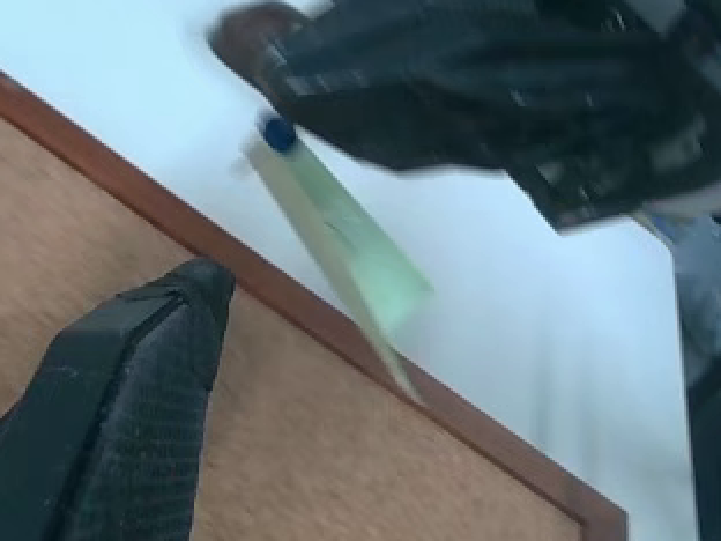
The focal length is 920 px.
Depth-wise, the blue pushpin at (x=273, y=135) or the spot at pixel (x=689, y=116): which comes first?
the blue pushpin at (x=273, y=135)

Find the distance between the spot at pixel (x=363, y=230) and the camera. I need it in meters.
0.15 m

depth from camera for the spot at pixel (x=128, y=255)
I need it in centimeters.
27 cm

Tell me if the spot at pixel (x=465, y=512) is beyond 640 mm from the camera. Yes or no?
no

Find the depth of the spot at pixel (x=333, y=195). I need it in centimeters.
15 cm

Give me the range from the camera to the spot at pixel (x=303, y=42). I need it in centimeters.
13 cm

